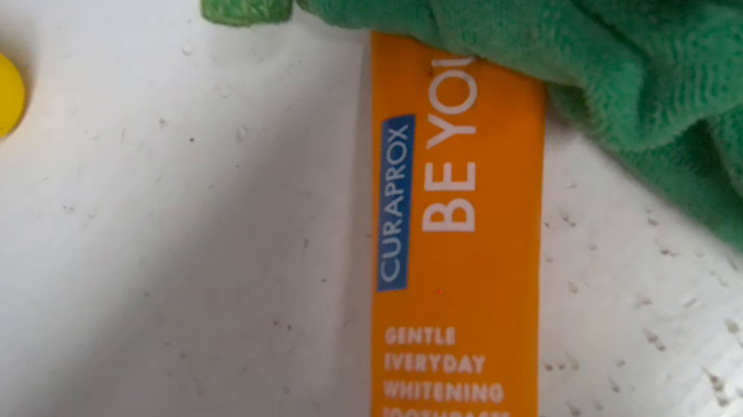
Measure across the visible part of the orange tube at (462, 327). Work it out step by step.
Actual size ≈ 3.1 cm
Edge pixels: (371, 326), (538, 328)
Apparent size = sqrt((538 - 371)^2 + (328 - 326)^2) = 167 px
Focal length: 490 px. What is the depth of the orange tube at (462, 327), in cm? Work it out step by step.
Depth = focal length * actual size / apparent size = 490 * 3.1 / 167 = 9.1 cm
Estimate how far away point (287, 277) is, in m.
0.12
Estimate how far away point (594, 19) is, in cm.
7.3
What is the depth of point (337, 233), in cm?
11.5
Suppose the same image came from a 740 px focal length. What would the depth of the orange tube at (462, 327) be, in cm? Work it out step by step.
Depth = focal length * actual size / apparent size = 740 * 3.1 / 167 = 13.7 cm
